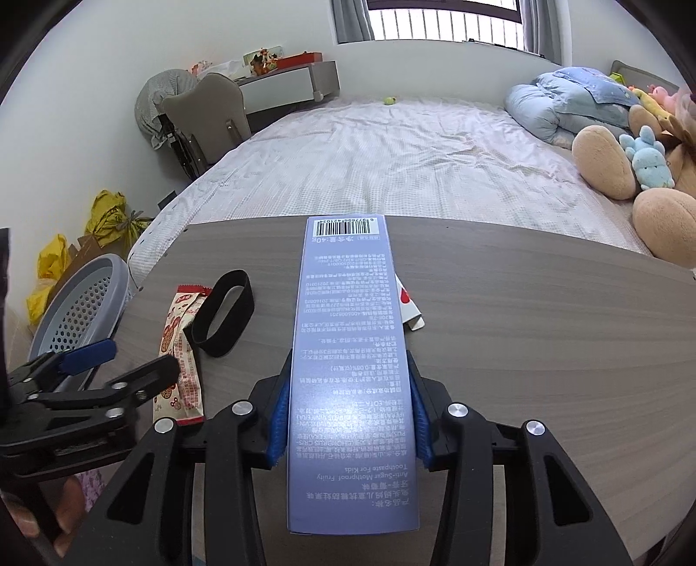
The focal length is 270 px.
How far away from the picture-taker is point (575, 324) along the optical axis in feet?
0.484

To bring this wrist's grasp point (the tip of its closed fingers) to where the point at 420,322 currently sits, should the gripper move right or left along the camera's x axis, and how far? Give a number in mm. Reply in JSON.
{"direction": "right", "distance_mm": 45}

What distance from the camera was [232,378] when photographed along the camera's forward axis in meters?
0.165

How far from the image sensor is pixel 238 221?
11.52 inches

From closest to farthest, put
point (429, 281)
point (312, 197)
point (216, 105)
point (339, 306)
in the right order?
point (339, 306), point (429, 281), point (312, 197), point (216, 105)

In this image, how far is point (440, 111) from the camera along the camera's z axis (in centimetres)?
91.0

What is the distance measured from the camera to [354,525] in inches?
2.44

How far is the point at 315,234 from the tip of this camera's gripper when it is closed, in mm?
72

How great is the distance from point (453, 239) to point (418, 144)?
21.73 inches

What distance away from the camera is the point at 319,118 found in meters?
0.963

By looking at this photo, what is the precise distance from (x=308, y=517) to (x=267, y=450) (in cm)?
2.9

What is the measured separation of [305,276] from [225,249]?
0.599 feet

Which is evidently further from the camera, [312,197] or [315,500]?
[312,197]

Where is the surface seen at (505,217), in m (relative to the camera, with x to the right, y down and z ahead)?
(0.262, -0.133, 0.381)

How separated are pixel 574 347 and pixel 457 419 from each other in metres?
0.143

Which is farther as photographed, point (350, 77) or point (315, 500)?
point (350, 77)

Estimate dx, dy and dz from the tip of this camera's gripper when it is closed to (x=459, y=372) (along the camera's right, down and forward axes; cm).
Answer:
(6.5, 0.8, 1.8)

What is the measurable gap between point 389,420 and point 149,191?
70.10 inches

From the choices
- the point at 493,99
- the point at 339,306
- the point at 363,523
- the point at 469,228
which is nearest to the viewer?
the point at 363,523

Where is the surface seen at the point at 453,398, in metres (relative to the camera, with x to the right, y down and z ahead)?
(0.060, 0.058, 0.137)

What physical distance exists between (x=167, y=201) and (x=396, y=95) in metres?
1.564

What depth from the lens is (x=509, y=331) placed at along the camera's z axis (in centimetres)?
15.7

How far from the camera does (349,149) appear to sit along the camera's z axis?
64.0 centimetres

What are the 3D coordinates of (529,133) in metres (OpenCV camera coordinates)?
(0.708, -0.642, 0.726)

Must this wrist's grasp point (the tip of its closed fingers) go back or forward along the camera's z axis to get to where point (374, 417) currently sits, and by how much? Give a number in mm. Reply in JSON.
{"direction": "back", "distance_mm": 44}

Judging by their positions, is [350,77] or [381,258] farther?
[350,77]

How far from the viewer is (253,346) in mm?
180
